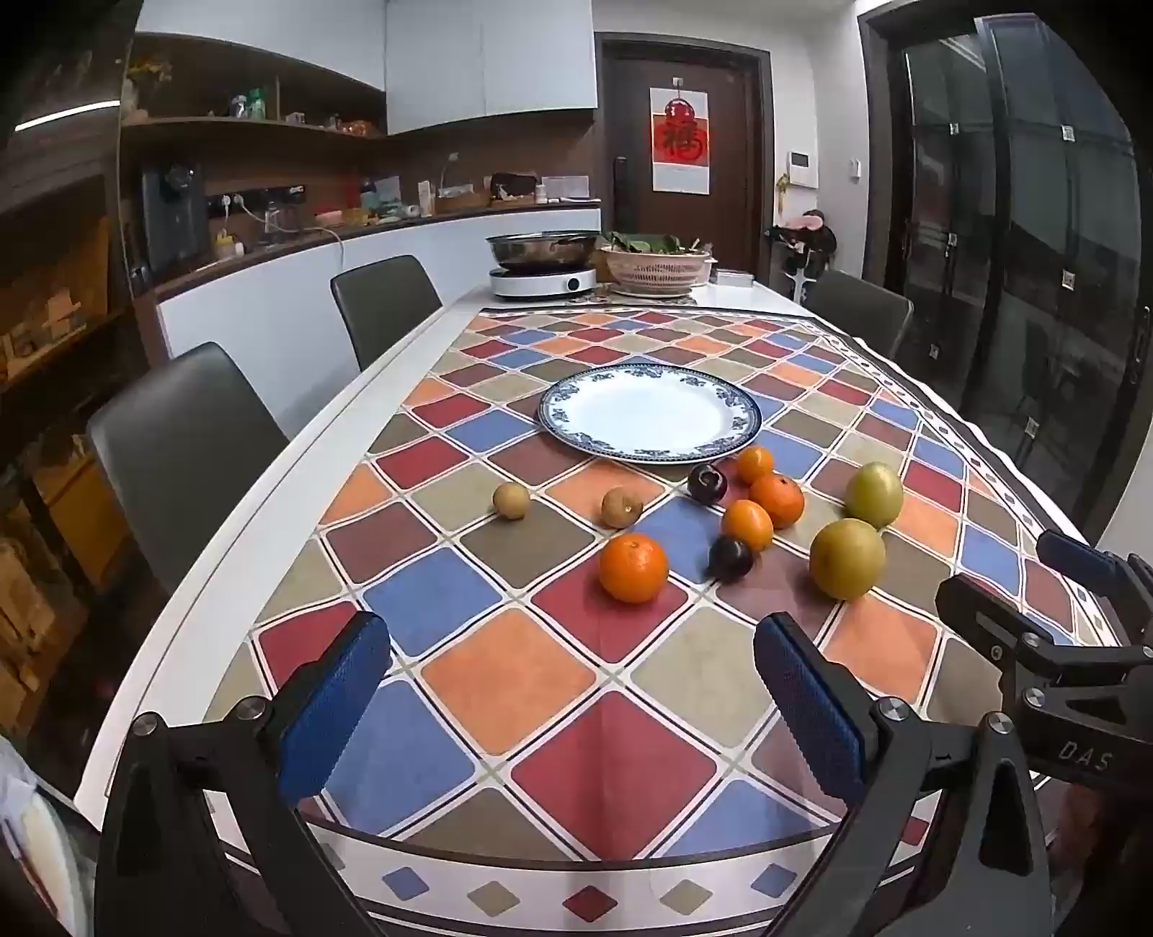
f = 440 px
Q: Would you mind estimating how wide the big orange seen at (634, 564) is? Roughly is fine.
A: 4 centimeters
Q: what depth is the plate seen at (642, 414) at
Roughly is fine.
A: 43 centimeters
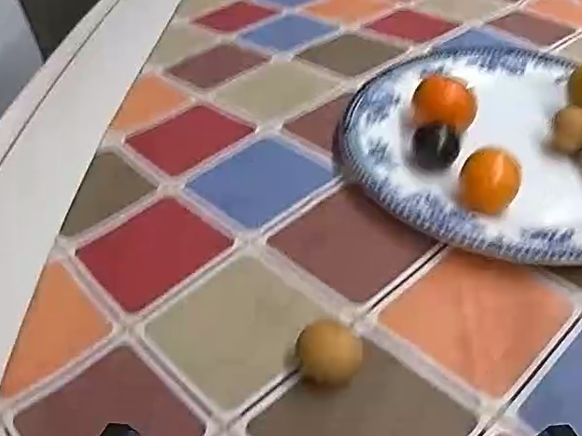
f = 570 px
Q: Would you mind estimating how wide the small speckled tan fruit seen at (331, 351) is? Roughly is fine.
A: 3 centimeters
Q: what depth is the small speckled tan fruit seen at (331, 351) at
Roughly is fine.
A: 22 centimeters
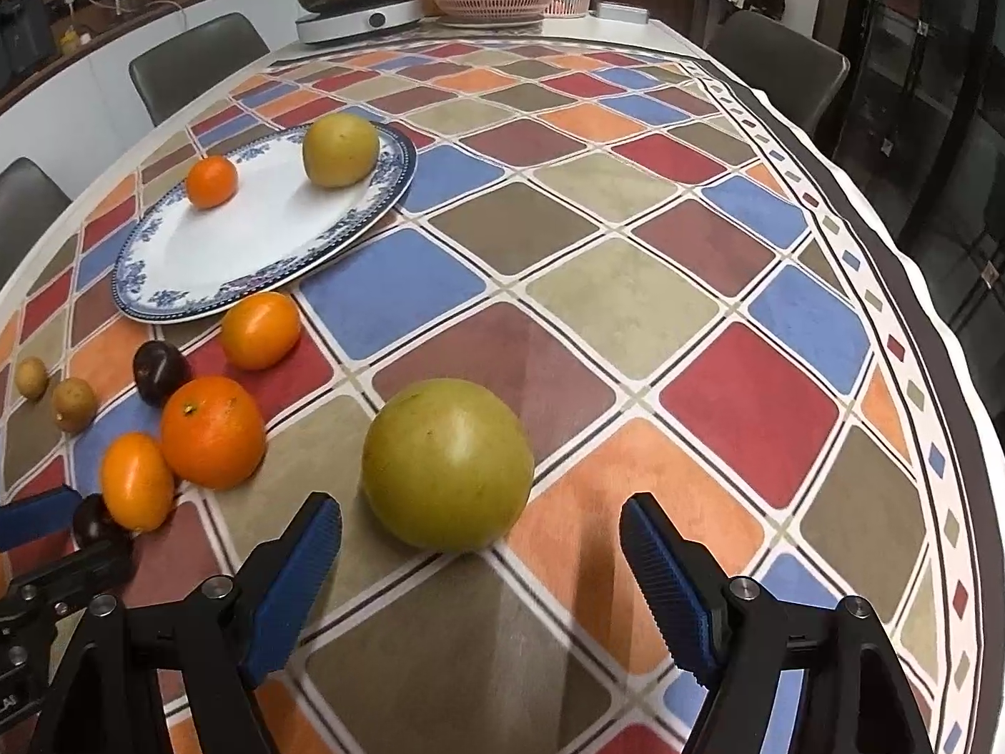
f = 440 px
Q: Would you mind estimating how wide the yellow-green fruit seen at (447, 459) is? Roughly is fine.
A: 5 centimeters
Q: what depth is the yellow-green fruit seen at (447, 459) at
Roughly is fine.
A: 10 centimeters
